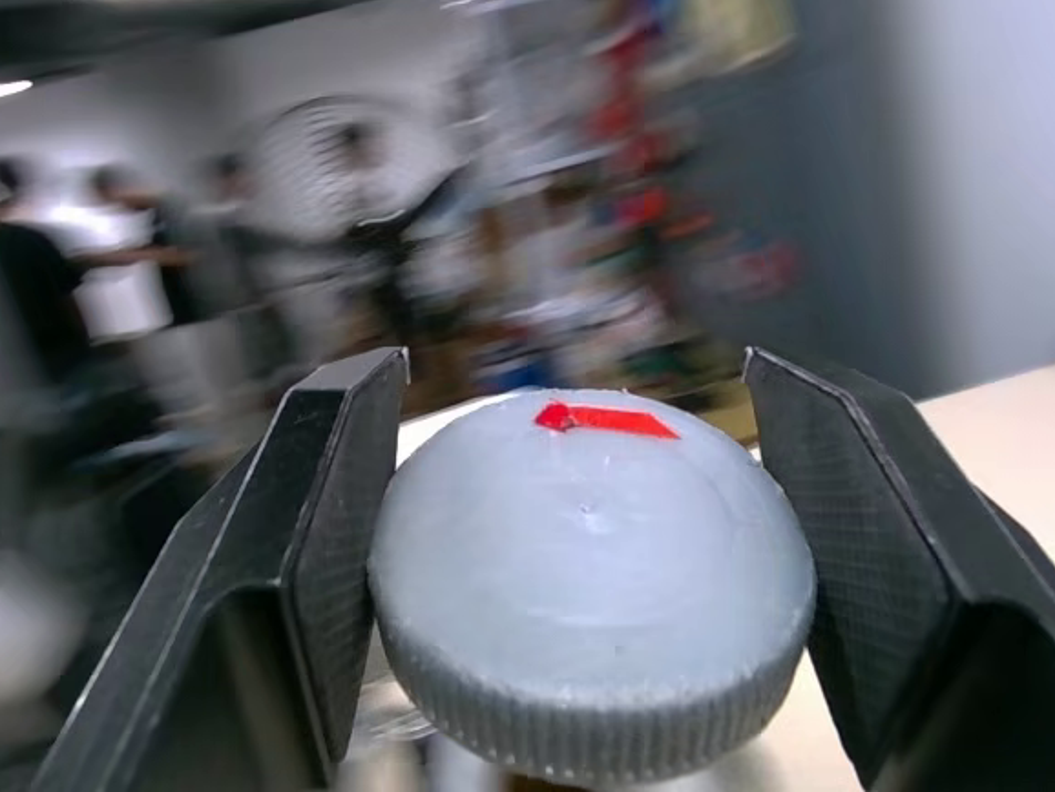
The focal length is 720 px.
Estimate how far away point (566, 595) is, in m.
0.066
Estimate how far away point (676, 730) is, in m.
0.060
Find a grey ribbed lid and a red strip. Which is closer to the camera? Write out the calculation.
Grey ribbed lid: at (594, 595), depth ≈ 6.6 cm
Red strip: at (557, 416), depth ≈ 8.9 cm
Compare the depths: 6.6 < 8.9
Answer: grey ribbed lid
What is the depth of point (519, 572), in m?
0.069
